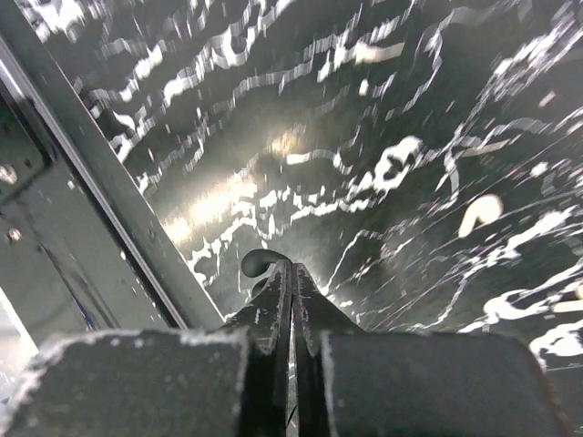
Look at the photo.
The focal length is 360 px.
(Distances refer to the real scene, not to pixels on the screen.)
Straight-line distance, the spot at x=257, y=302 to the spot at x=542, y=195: 0.239 m.
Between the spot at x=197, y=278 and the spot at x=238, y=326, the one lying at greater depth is the spot at x=197, y=278.
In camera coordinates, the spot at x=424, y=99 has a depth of 0.260 m.
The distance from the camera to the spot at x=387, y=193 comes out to 0.265 m.
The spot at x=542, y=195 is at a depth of 0.246 m.
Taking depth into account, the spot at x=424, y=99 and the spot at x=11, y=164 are 0.355 m apart.
